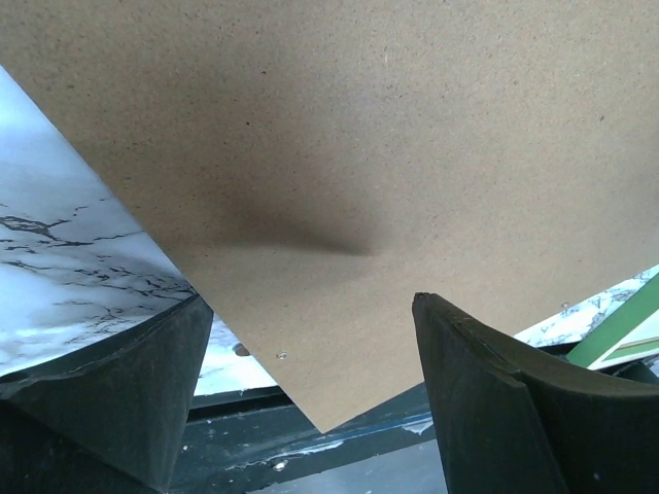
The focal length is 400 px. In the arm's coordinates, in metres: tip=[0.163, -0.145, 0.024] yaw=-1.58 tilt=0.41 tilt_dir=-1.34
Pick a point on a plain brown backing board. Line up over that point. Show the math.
Plain brown backing board: at (331, 160)
Going straight down, the gripper lands at: (303, 279)
Error right in the image ≈ 0.012 m
Error up in the image ≈ 0.051 m
Image right, in the arm's axes = (cos(yaw), sin(yaw)) = (cos(-1.58), sin(-1.58)) = (-0.009, -1.000)
Image up, in the arm's axes = (-sin(yaw), cos(yaw)) = (1.000, -0.009)
Move = error right * image right + error up * image up = 0.012 * (-0.009, -1.000) + 0.051 * (1.000, -0.009) = (0.051, -0.012) m
New position = tip + move = (0.163, -0.145) + (0.051, -0.012) = (0.214, -0.157) m
Distance to move = sqrt(0.051^2 + (-0.012)^2) = 0.052 m
Already lined up (within 0.02 m)? 0.052 >= 0.02, so no
